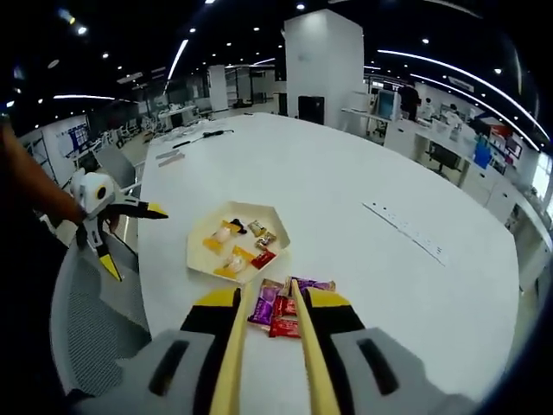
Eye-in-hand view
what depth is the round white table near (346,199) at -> about 19.0 inches
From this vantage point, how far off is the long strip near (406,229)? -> about 14.7 inches
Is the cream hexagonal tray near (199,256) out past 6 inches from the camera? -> yes
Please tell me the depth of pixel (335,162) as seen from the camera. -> about 26.5 inches
